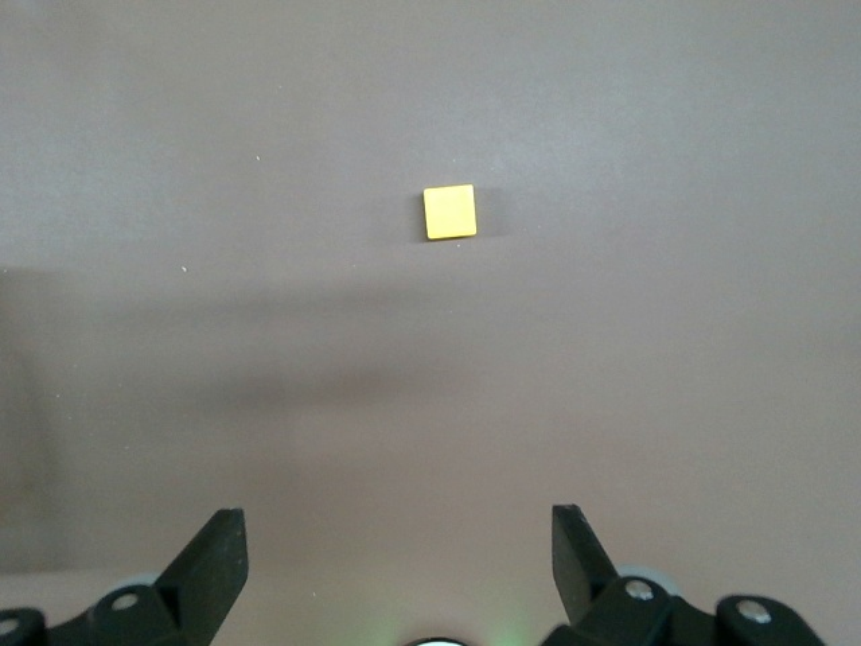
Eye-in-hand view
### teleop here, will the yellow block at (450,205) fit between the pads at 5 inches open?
Yes.

